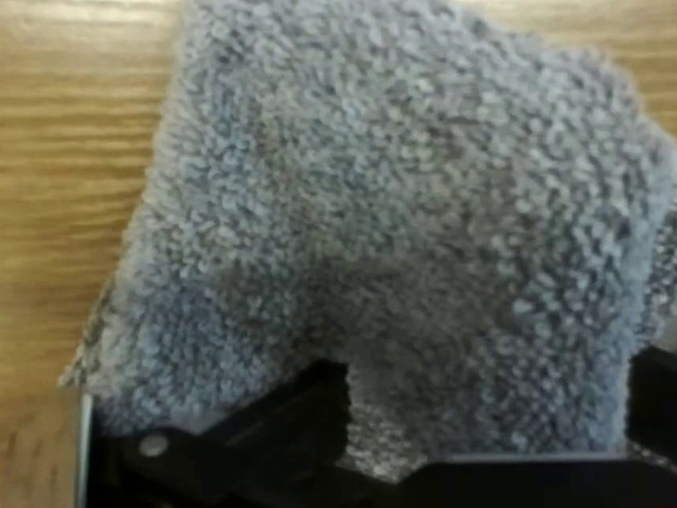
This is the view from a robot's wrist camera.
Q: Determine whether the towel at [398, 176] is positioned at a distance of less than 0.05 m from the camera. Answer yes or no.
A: No
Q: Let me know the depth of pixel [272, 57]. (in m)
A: 0.113 m, roughly.
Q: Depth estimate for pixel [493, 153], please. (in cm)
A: Pixel [493, 153] sits about 10.3 cm away.
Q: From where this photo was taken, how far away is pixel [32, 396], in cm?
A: 14.3 cm or so.
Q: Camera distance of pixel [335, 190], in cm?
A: Approximately 11.3 cm.
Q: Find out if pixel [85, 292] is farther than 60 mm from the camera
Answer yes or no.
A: Yes
